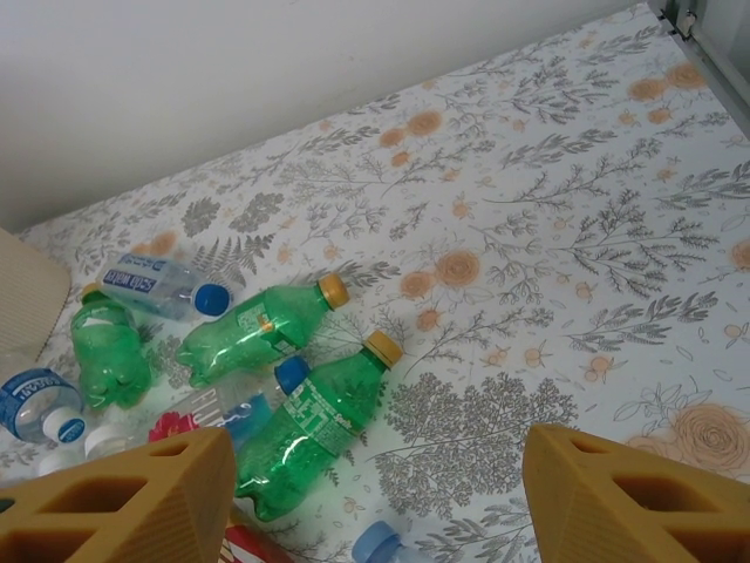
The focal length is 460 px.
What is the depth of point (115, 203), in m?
0.676
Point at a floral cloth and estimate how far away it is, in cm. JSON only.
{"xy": [530, 214], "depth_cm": 42.1}
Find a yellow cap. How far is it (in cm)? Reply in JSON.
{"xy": [379, 343], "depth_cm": 35.9}
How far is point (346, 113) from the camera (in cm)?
58.9
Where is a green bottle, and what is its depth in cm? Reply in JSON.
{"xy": [332, 407], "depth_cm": 33.3}
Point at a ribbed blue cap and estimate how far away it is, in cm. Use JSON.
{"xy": [212, 298], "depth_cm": 46.1}
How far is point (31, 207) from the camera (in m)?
0.764
